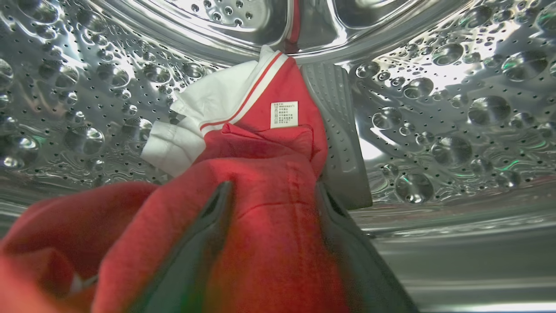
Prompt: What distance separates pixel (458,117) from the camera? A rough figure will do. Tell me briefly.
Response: Looks like 169 mm.

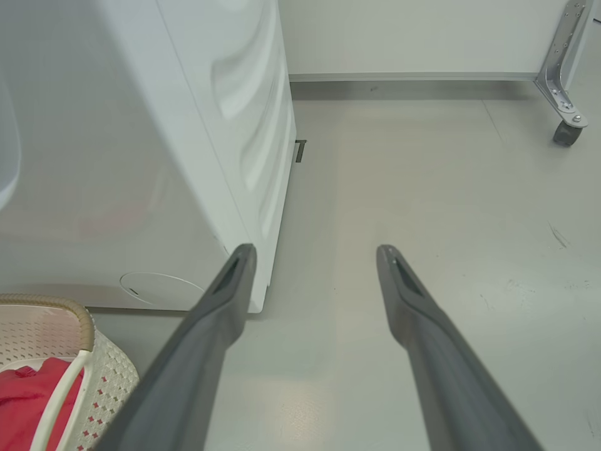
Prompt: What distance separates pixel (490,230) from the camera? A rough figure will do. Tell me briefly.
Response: Looks like 490 mm.

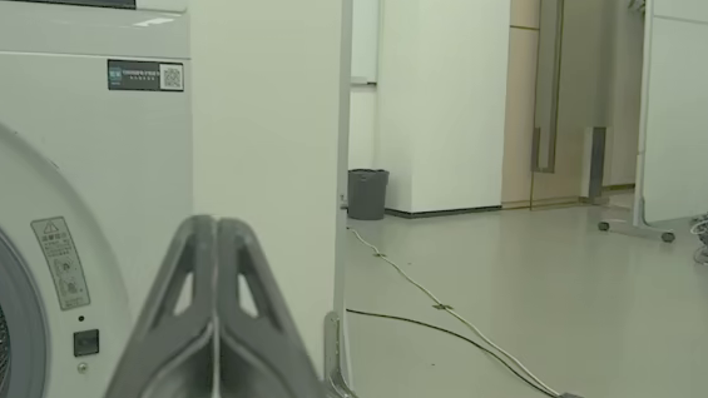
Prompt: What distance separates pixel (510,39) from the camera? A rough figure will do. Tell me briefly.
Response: Looks like 4019 mm.

